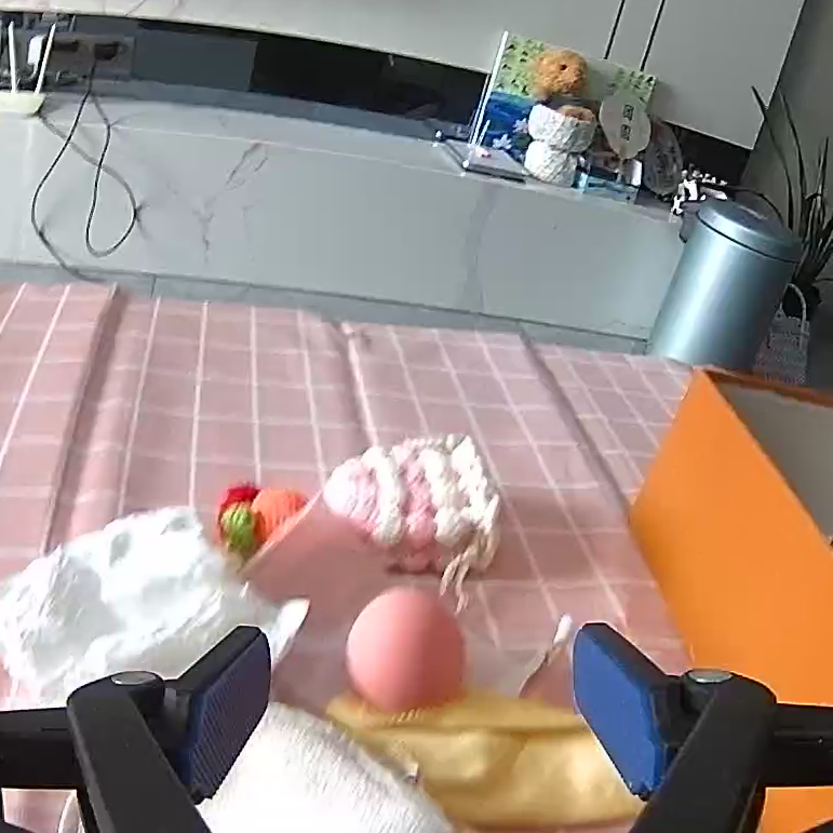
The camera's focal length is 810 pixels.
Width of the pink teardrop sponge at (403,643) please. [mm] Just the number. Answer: 50
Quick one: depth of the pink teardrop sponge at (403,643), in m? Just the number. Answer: 0.325
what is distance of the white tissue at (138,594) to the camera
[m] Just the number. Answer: 0.327
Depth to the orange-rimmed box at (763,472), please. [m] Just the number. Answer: 0.376
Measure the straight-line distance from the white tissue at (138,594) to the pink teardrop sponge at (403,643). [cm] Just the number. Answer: 11.5
